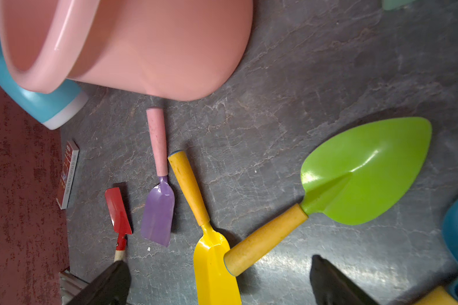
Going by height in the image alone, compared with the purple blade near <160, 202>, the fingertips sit lower.
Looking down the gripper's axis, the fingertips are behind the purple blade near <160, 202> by 20 cm.
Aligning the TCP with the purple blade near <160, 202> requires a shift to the left.
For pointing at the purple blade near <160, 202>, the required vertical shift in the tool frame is down.
